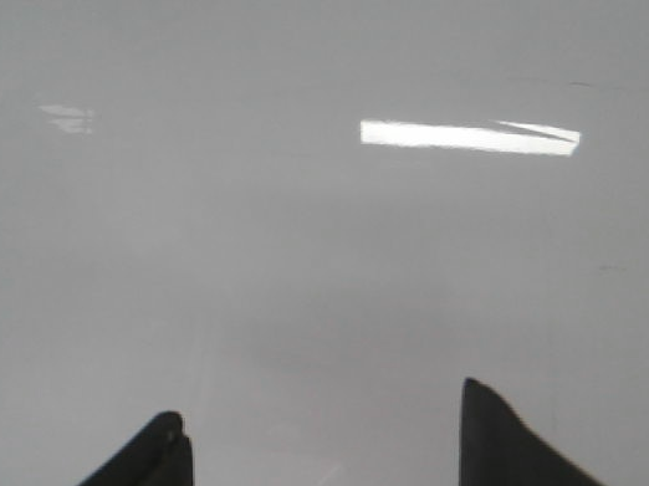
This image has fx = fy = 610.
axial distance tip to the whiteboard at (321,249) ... 258 mm.
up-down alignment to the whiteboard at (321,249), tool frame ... Down 40 mm.
